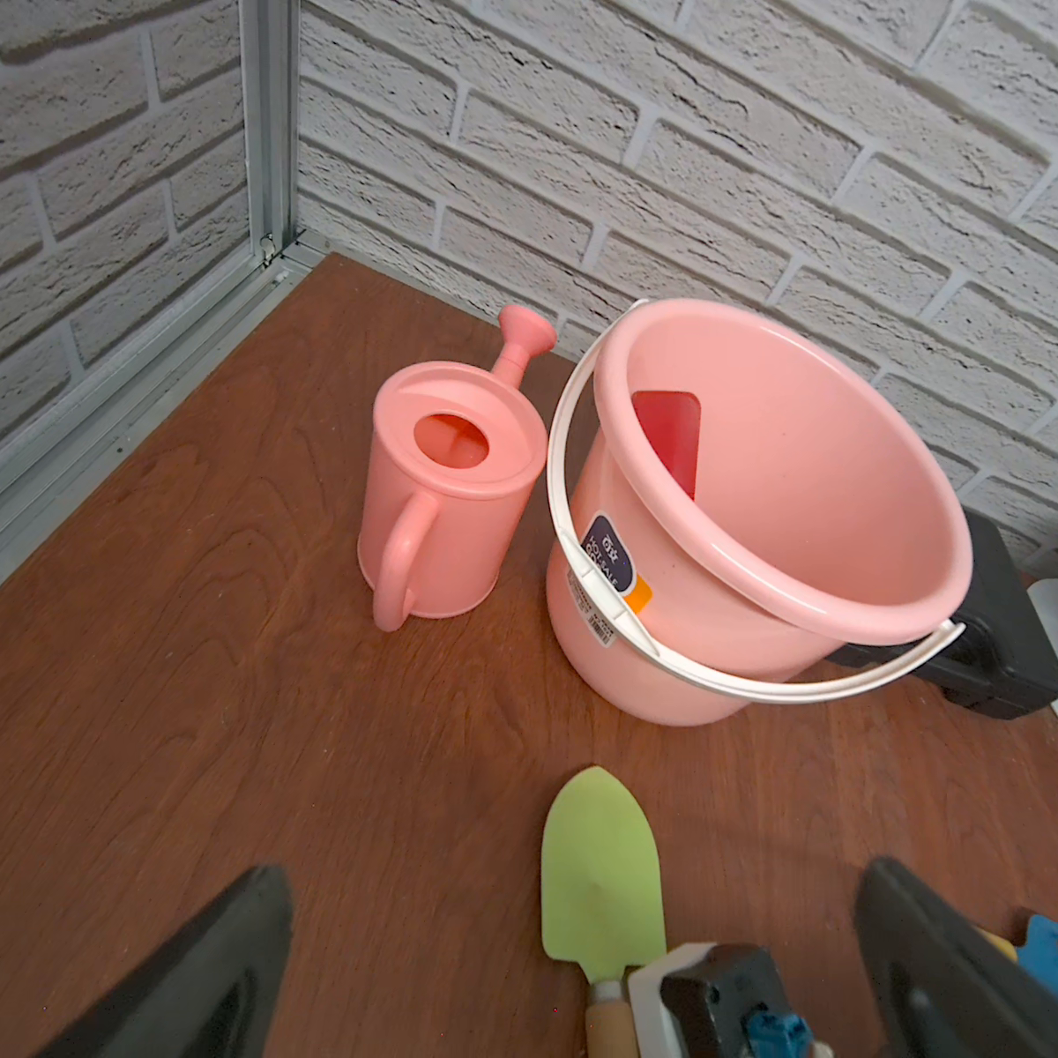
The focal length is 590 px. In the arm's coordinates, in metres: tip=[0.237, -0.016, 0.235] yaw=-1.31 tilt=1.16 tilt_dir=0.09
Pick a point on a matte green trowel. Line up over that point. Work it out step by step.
Matte green trowel: pixel (603, 912)
Going straight down, the gripper lands at: (385, 980)
Gap right in the image ≈ 0.107 m
Gap up in the image ≈ 0.030 m
Image right, in the arm's axes = (cos(yaw), sin(yaw)) = (cos(-1.31), sin(-1.31)) = (0.258, -0.966)
Image up, in the arm's axes = (-sin(yaw), cos(yaw)) = (0.966, 0.258)
Move = gap right · image right + gap up · image up = 0.107 · (0.258, -0.966) + 0.030 · (0.966, 0.258) = (0.057, -0.096) m
New position = tip + move = (0.237, -0.016) + (0.057, -0.096) = (0.294, -0.112) m
Distance to move = √(0.057² + (-0.096)²) = 0.112 m
Lined up to begin with (within 0.02 m)? 0.112 ≥ 0.02, so no
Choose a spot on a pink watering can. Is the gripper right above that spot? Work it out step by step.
Pink watering can: pixel (457, 428)
Going straight down, the gripper lands at: (385, 980)
Gap right in the image ≈ -0.018 m, ignoring height (the point only appears right of the landing spot because of the viewpoint)
Gap up in the image ≈ 0.235 m
Image right, in the arm's axes = (cos(yaw), sin(yaw)) = (cos(-1.31), sin(-1.31)) = (0.258, -0.966)
Image up, in the arm's axes = (-sin(yaw), cos(yaw)) = (0.966, 0.258)
Move = gap right · image right + gap up · image up = -0.018 · (0.258, -0.966) + 0.235 · (0.966, 0.258) = (0.222, 0.078) m
New position = tip + move = (0.237, -0.016) + (0.222, 0.078) = (0.459, 0.062) m
Distance to move = √(0.222² + 0.078²) = 0.235 m
Lined up (within 0.02 m)? 0.235 ≥ 0.02, so no
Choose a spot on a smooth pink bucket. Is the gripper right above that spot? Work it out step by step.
Smooth pink bucket: pixel (815, 548)
Going straight down, the gripper lands at: (385, 980)
Gap right in the image ≈ 0.230 m
Gap up in the image ≈ 0.227 m
Image right, in the arm's axes = (cos(yaw), sin(yaw)) = (cos(-1.31), sin(-1.31)) = (0.258, -0.966)
Image up, in the arm's axes = (-sin(yaw), cos(yaw)) = (0.966, 0.258)
Move = gap right · image right + gap up · image up = 0.230 · (0.258, -0.966) + 0.227 · (0.966, 0.258) = (0.279, -0.164) m
New position = tip + move = (0.237, -0.016) + (0.279, -0.164) = (0.516, -0.180) m
Distance to move = √(0.279² + (-0.164)²) = 0.324 m
Lined up (within 0.02 m)? 0.324 ≥ 0.02, so no
